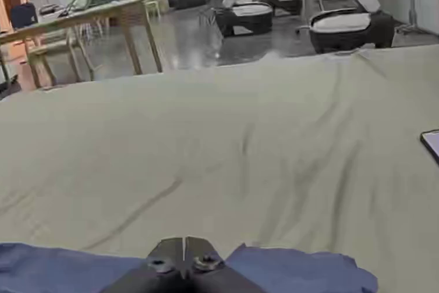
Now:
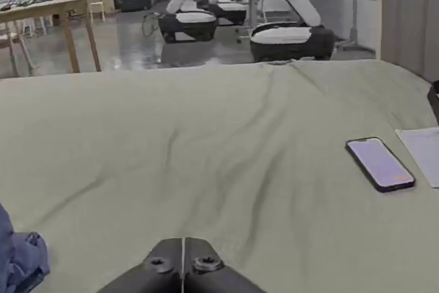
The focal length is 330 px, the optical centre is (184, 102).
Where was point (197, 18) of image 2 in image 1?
[253, 11]
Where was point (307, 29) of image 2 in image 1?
[366, 15]
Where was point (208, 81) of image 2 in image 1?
[273, 76]
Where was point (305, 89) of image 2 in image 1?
[373, 80]
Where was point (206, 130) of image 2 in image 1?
[279, 127]
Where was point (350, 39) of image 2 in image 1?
[410, 22]
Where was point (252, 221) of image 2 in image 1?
[333, 220]
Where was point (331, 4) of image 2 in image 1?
out of view
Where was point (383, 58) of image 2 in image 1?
out of view
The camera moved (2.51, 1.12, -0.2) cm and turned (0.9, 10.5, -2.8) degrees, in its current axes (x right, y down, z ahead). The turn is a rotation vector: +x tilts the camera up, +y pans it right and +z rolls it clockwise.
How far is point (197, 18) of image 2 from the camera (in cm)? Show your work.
In image 1: (253, 11)
Lens distortion: small
Without the rotation = (253, 11) rotated by (-0.9, -10.5, 2.8) degrees = (196, 20)
Parallax in y = 20 - 18 = 2 px, too small to triangulate
Estimated depth ≈ 393.8 cm
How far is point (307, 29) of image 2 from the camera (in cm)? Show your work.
In image 1: (366, 15)
Lens distortion: too large to triangulate
Estimated depth ≈ 257.0 cm
